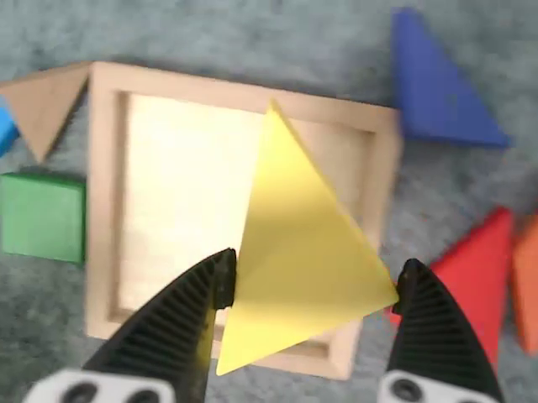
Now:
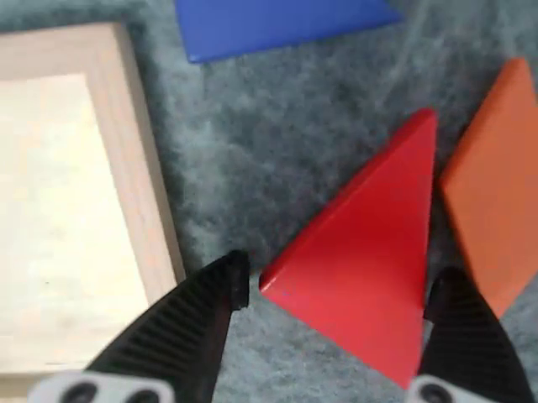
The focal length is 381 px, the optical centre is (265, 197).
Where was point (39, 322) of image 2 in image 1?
hidden
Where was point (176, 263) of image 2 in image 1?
hidden
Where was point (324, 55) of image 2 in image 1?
[458, 155]
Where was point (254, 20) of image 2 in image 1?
[439, 130]
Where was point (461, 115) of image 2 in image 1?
[528, 209]
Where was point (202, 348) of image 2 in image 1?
on the gripper
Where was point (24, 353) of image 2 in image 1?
hidden
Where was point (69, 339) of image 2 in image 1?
hidden
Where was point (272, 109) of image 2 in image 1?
[416, 179]
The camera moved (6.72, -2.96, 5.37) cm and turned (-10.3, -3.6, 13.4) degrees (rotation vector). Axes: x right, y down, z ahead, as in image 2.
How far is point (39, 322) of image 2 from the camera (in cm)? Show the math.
Match in image 1: hidden, so can't triangulate
Depth ~ 13.8 cm
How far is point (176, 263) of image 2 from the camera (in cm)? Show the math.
Match in image 1: hidden, so can't triangulate
Depth ~ 11.7 cm
